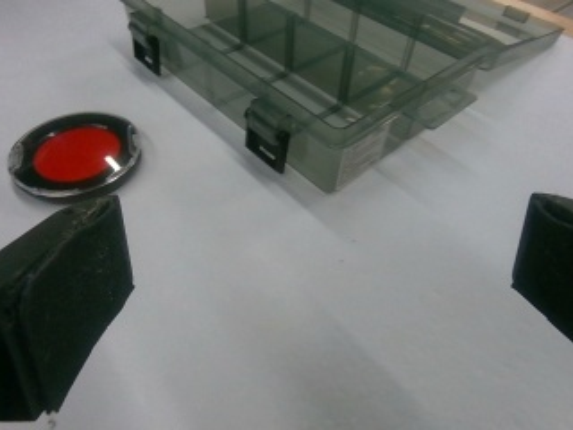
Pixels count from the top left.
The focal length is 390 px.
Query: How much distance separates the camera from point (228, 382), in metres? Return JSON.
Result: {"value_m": 0.134}
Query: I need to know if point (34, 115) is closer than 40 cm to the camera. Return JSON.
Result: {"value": true}
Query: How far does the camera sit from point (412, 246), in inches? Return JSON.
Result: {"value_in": 6.9}
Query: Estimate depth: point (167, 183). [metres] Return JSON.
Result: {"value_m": 0.194}
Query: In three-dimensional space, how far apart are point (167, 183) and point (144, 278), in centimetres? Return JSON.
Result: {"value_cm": 5.4}
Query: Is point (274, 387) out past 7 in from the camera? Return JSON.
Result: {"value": false}
